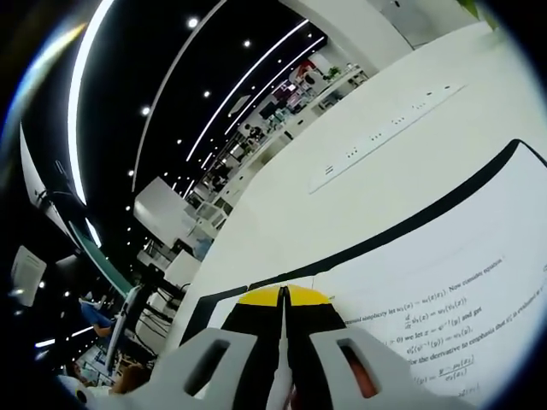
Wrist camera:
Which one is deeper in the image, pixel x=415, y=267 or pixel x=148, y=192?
Pixel x=148, y=192.
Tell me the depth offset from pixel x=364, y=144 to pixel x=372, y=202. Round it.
-0.08 metres.
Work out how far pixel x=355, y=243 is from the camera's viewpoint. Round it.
0.12 metres.
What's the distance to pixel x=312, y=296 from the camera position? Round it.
0.09 metres.
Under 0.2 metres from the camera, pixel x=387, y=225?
Yes.
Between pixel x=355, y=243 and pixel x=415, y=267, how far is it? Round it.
0.06 metres.
